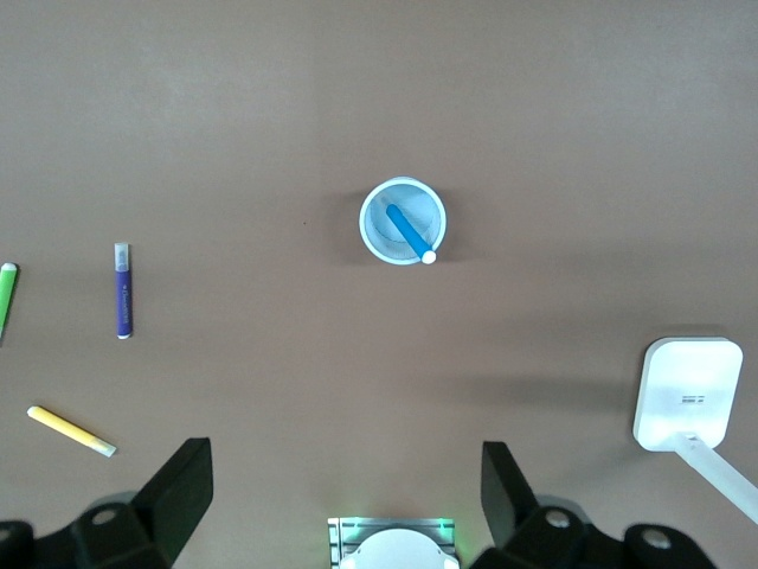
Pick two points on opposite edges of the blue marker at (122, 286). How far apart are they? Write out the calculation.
Actual size ~ 12.9 cm
Edges: (121, 243), (124, 338)
Size in the image = sqrt((124 - 121)**2 + (338 - 243)**2) = 95 px
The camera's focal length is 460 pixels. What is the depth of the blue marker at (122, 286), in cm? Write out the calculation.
Depth = focal length * actual size / size in the image = 460 * 12.9 / 95 = 62.5 cm
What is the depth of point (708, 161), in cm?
53.3
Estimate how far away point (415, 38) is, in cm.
50.6
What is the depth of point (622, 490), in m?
0.671
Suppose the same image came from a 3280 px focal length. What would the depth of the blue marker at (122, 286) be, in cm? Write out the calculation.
Depth = focal length * actual size / size in the image = 3280 * 12.9 / 95 = 445.4 cm
